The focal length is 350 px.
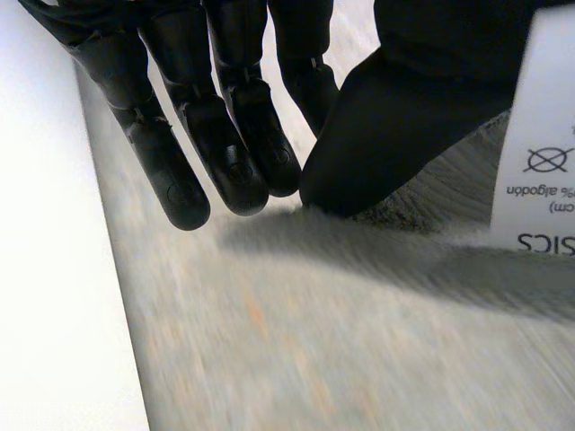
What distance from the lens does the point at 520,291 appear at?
49.9 cm

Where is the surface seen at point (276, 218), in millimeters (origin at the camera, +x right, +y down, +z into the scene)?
(-22, 0, 637)

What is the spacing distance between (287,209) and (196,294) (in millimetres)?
220

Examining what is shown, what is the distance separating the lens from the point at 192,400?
54.8 centimetres

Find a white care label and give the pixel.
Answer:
[544, 135]

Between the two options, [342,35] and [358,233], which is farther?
[342,35]

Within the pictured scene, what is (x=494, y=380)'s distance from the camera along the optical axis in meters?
0.47

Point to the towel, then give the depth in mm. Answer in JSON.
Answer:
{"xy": [440, 192], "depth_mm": 578}

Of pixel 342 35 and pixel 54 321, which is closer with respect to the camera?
pixel 54 321

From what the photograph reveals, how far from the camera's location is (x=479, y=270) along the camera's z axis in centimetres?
52.3

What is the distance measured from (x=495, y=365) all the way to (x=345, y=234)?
0.28 metres

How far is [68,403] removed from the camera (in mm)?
531

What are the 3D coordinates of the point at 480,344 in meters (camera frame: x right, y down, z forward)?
(0.266, 0.175, 0.485)

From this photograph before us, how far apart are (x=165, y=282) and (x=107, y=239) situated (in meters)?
0.18

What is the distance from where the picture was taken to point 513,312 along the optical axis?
49.1 cm

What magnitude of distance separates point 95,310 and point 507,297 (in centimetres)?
66.3

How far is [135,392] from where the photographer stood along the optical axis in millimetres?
570

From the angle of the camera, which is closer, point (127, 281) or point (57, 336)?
point (57, 336)

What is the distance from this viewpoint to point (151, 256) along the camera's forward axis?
26.42 inches
